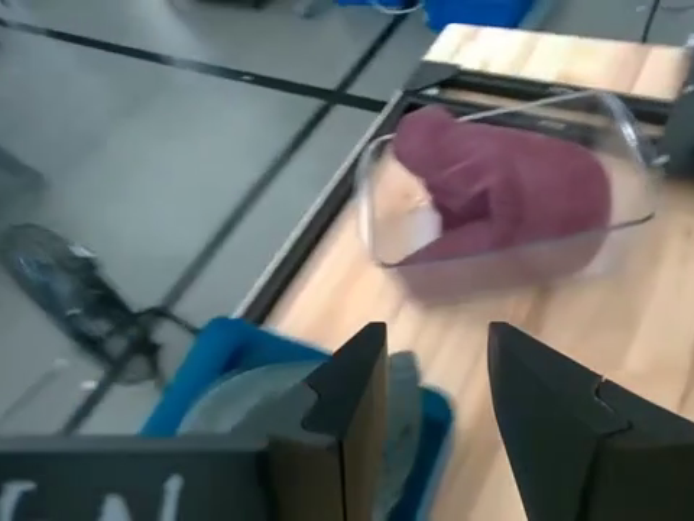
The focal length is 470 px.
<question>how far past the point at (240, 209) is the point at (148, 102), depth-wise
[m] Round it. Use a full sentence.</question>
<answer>Relative to the point at (240, 209), the point at (148, 102) is further back by 0.6 meters.</answer>
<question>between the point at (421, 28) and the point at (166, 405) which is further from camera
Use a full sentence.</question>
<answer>Of the point at (421, 28) and the point at (166, 405), the more remote from the camera is the point at (421, 28).</answer>
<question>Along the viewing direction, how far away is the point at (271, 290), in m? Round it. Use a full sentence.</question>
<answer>In camera coordinates, the point at (271, 290) has a depth of 0.5 meters.</answer>
